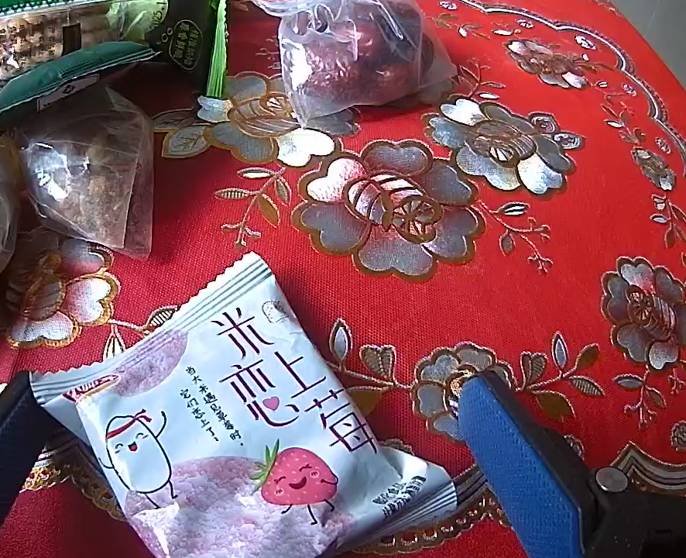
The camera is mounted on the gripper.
Question: Find the depth of the white-and-pink strawberry rice-cracker packet located at (x=247, y=436). Measure in cm.
Answer: It's 9.0 centimetres away.

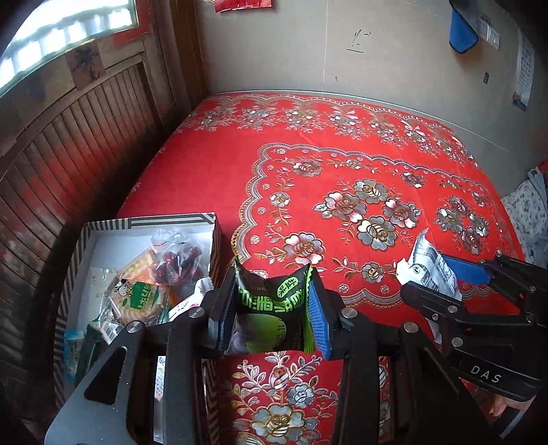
Question: Find the depth of pixel (x=162, y=172). Measure in cm.
Answer: It's 33.9 centimetres away.

